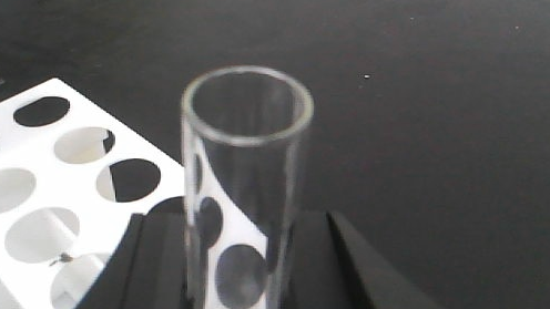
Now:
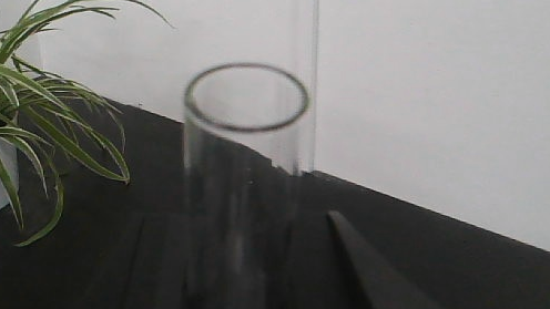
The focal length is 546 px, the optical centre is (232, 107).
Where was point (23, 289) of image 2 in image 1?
[28, 39]
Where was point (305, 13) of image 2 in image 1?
out of view
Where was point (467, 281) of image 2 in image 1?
out of view
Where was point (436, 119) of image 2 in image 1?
out of view
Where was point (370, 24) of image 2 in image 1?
out of view
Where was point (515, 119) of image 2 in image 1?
out of view
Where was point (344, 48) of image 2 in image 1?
out of view
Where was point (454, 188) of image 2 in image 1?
out of view
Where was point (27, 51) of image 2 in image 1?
out of view
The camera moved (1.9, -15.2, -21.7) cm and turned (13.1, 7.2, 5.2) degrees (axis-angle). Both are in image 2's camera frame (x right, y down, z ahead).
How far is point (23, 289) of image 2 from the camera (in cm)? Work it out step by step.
In image 1: (28, 39)
Lens distortion: small
Corrected for the turn = (28, 39) rotated by (-13.1, -7.2, -5.2) degrees = (-55, 187)
Parallax in y = 187 - 289 = -102 px
Pixels from centre = 187 - 107 = 80 px
Depth = (focal length * move down - pixels from centre * move ahead) / parallax = (546 * (-15.2) - 80 * (-21.7)) / (-102) = (-8299.2 - (-1736)) / (-102) = -6563.2 / (-102) = 64.3 cm
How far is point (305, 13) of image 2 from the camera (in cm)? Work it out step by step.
In image 1: out of view, so can't triangulate
Depth by eye ≈ 79.3 cm
